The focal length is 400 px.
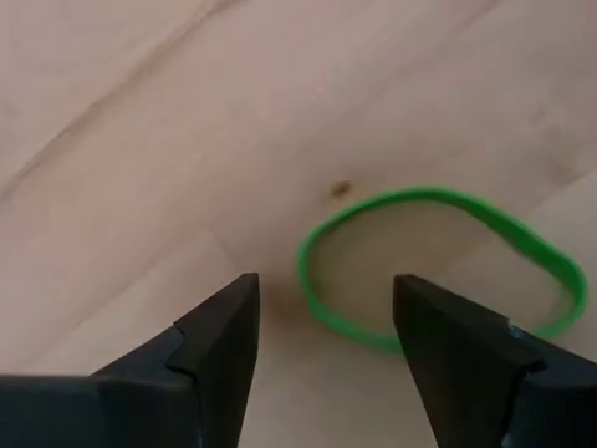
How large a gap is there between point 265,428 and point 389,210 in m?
0.071

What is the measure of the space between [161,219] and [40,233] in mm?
38

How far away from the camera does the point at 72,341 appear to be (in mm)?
118

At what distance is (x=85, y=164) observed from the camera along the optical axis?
4.41 inches

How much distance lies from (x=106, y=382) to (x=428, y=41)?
3.91 inches

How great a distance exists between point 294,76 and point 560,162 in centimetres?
6.9

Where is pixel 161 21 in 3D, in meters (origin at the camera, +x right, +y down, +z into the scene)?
(-0.036, -0.053, 0.106)

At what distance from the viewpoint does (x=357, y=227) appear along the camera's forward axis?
0.346 feet

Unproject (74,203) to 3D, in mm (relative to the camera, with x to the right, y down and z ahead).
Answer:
(-64, -6, 114)

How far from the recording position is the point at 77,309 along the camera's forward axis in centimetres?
11.7

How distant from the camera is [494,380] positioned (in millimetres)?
64

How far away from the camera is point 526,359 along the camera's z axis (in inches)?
2.46

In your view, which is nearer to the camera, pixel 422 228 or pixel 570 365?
pixel 570 365

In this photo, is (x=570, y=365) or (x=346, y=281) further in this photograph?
(x=346, y=281)

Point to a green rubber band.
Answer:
[435, 269]

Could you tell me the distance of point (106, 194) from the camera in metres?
0.112

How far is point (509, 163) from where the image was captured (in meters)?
0.099
